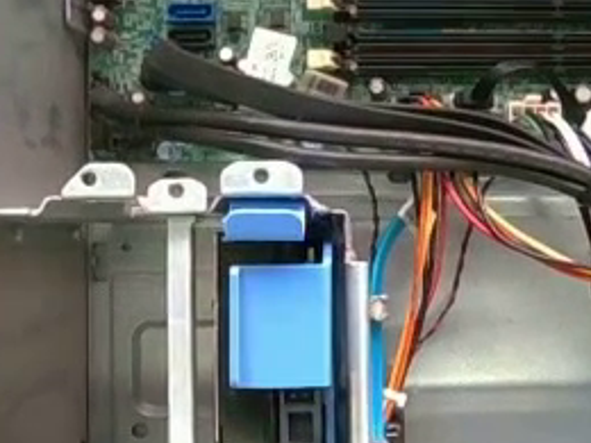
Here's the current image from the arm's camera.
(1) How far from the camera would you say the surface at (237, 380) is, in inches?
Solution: 7.6 in
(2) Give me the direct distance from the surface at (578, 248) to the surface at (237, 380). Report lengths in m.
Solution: 0.197 m
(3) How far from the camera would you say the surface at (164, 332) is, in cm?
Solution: 35.1 cm
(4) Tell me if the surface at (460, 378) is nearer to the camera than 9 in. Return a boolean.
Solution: false
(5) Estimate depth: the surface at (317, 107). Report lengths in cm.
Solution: 26.1 cm
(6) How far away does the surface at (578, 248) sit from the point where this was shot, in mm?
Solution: 344 mm
